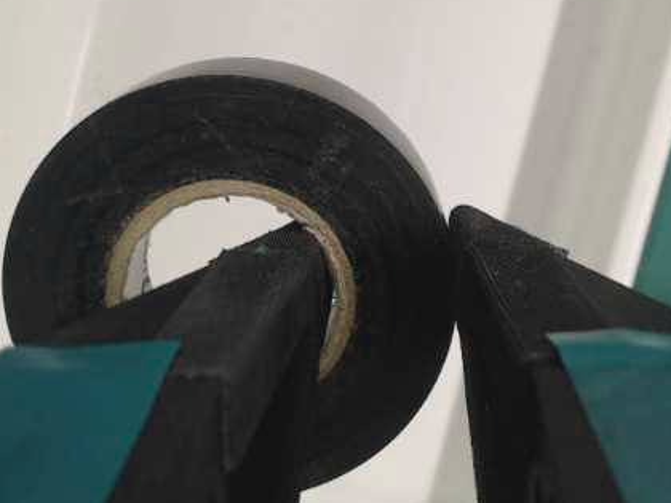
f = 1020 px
Question: How far away from the viewer does point (x=647, y=55) sit (millimetres)?
Answer: approximately 327 mm

Question: Need depth of point (x=305, y=269) from the camera. I need it in millimetres.
Answer: approximately 134 mm

Question: Which is further into the scene, point (x=310, y=162) or point (x=548, y=55)?
Answer: point (x=548, y=55)

Question: Farther one, point (x=285, y=318) or point (x=598, y=428)?
Answer: point (x=285, y=318)

Question: Find the distance between point (x=285, y=318) and point (x=305, y=269). I need it in millimetres.
Answer: approximately 13 mm

